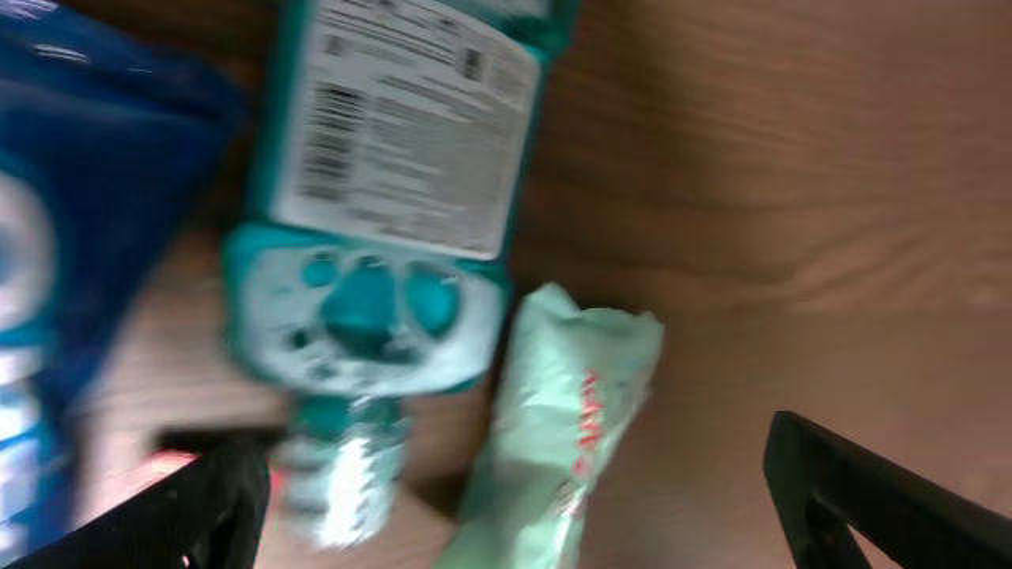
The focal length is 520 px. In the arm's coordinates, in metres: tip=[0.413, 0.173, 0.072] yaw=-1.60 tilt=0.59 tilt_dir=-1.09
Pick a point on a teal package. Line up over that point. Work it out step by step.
Teal package: at (366, 308)
Spot straight below the gripper: (414, 393)
Offset right in the image ≈ -0.012 m
Offset up in the image ≈ 0.024 m
Image right, in the arm's axes = (cos(yaw), sin(yaw)) = (cos(-1.60), sin(-1.60)) = (-0.029, -1.000)
Image up, in the arm's axes = (-sin(yaw), cos(yaw)) = (1.000, -0.029)
Move = offset right × image right + offset up × image up = -0.012 × (-0.029, -1.000) + 0.024 × (1.000, -0.029) = (0.024, 0.011) m
New position = tip + move = (0.413, 0.173) + (0.024, 0.011) = (0.437, 0.184) m
Length of the move = √(0.024² + 0.011²) = 0.026 m
Lined up before moving (within 0.02 m)? 0.026 ≥ 0.02, so no
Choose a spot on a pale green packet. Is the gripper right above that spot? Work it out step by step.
Pale green packet: at (570, 418)
Spot straight below the gripper: (414, 393)
Offset right in the image ≈ 0.048 m
Offset up in the image ≈ -0.016 m
Image right, in the arm's axes = (cos(yaw), sin(yaw)) = (cos(-1.60), sin(-1.60)) = (-0.029, -1.000)
Image up, in the arm's axes = (-sin(yaw), cos(yaw)) = (1.000, -0.029)
Move = offset right × image right + offset up × image up = 0.048 × (-0.029, -1.000) + (-0.016) × (1.000, -0.029) = (-0.017, -0.048) m
New position = tip + move = (0.413, 0.173) + (-0.017, -0.048) = (0.396, 0.125) m
Length of the move = √((-0.017)² + (-0.048)²) = 0.051 m
Lined up (within 0.02 m)? 0.051 ≥ 0.02, so no
